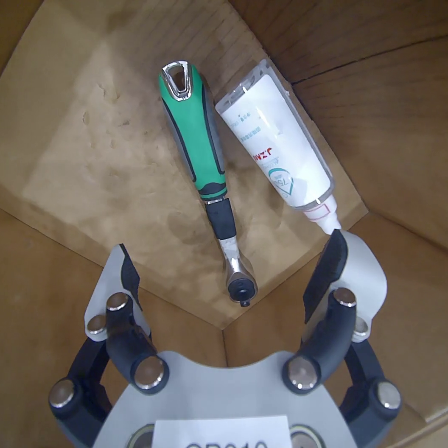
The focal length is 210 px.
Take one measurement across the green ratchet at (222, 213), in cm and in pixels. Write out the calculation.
Actual size: about 19.2 cm
Opposite edges: (174, 61), (250, 300)
Size in the image = sqrt((250 - 174)^2 + (300 - 61)^2) = 251 px
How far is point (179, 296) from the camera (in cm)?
22.1
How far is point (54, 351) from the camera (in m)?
0.121
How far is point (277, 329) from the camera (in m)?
0.204
